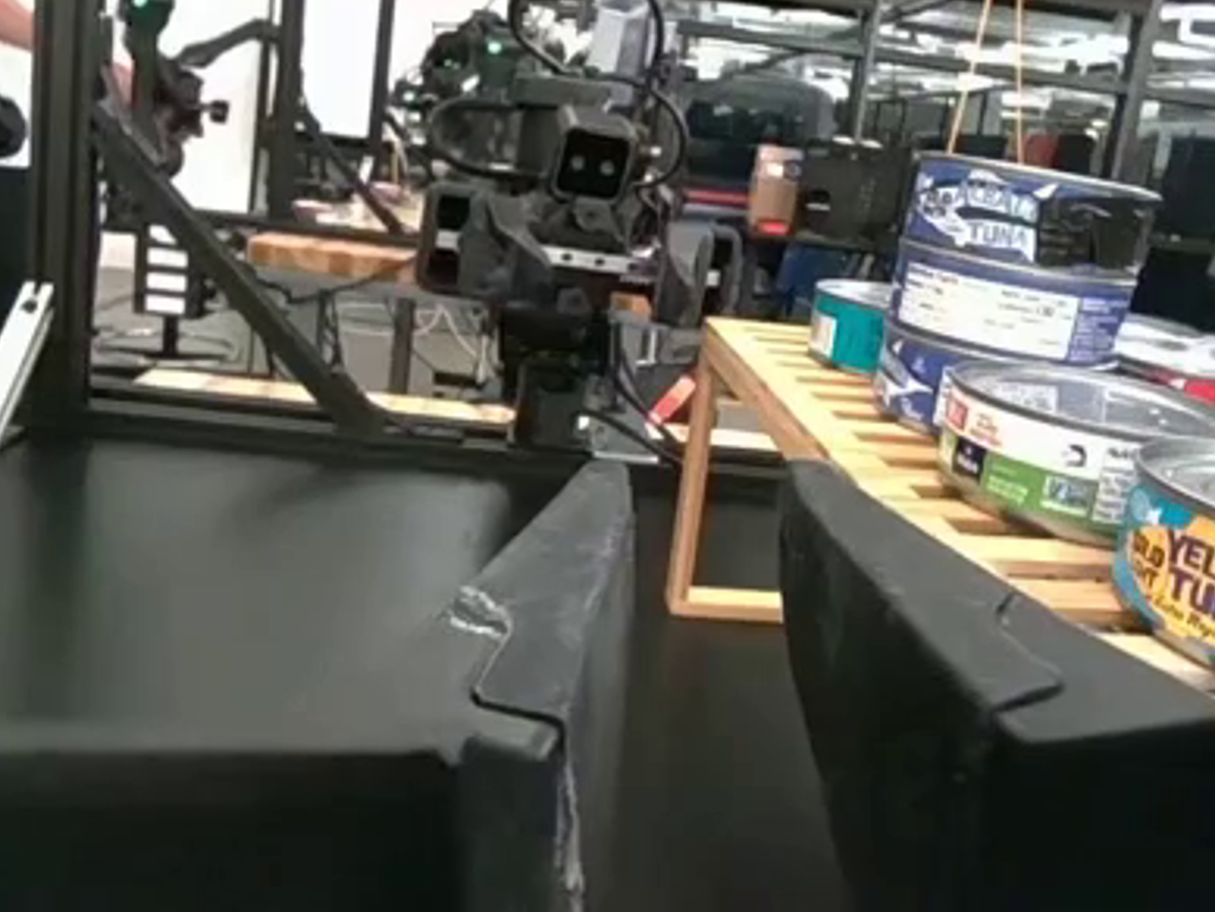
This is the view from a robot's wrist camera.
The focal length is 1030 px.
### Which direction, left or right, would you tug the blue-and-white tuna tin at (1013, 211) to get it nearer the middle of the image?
left

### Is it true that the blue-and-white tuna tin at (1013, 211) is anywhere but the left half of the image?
yes

